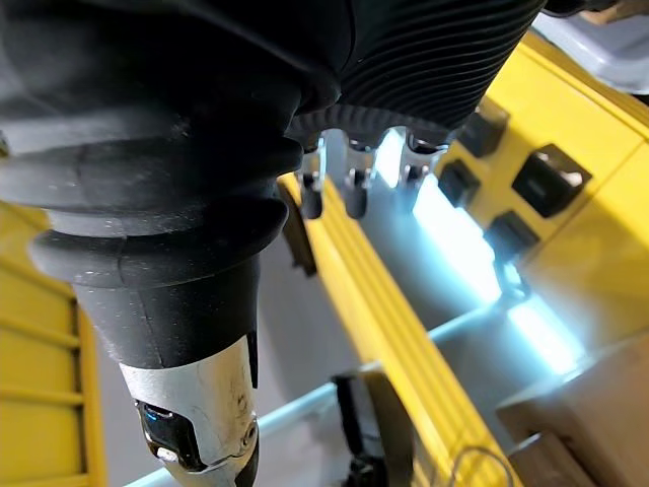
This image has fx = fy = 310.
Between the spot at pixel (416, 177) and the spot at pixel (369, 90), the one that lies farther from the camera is the spot at pixel (416, 177).
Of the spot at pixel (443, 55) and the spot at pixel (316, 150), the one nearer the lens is the spot at pixel (443, 55).
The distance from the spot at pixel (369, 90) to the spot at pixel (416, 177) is 3.9 inches.
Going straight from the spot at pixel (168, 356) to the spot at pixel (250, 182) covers 1.9 inches.
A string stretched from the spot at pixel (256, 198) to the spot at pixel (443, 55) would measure 2.3 inches.
